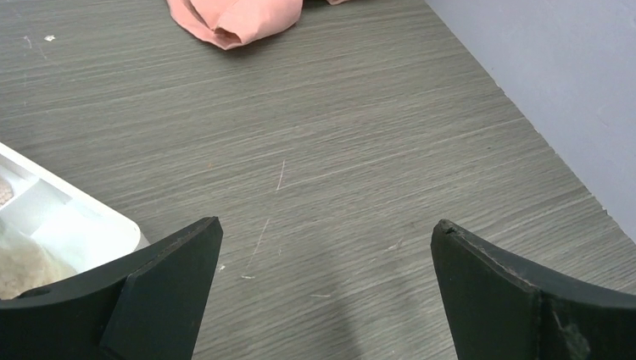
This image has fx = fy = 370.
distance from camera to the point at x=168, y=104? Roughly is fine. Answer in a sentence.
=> The camera is 31 cm from the point at x=168, y=104.
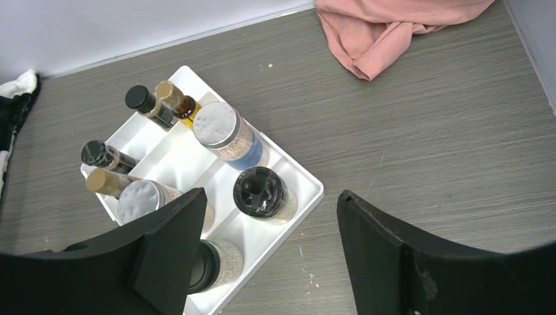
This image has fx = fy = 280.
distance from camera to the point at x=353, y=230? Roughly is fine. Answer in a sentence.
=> The camera is 12 cm from the point at x=353, y=230.
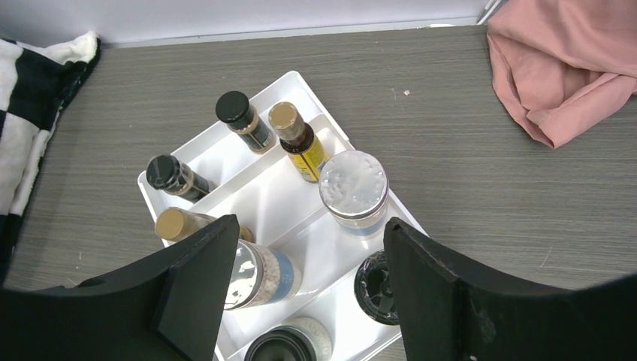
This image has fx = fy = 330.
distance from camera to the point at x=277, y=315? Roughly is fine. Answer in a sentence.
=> The camera is 39 cm from the point at x=277, y=315.
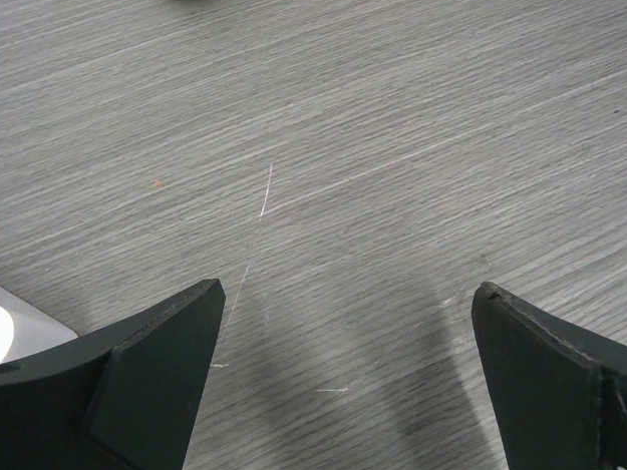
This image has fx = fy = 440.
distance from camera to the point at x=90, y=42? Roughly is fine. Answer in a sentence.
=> The camera is 26 cm from the point at x=90, y=42.
